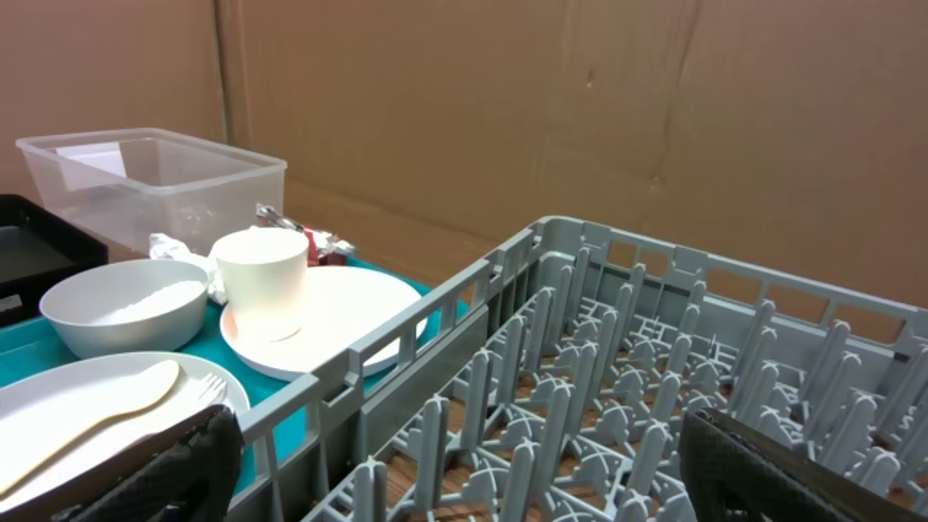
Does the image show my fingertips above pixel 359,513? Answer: yes
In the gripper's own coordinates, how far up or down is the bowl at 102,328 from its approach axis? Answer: down: 12.0 cm
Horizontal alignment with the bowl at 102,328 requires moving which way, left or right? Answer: left
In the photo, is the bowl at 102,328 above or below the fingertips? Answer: above
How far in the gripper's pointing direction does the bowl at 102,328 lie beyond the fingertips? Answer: about 22.0 cm
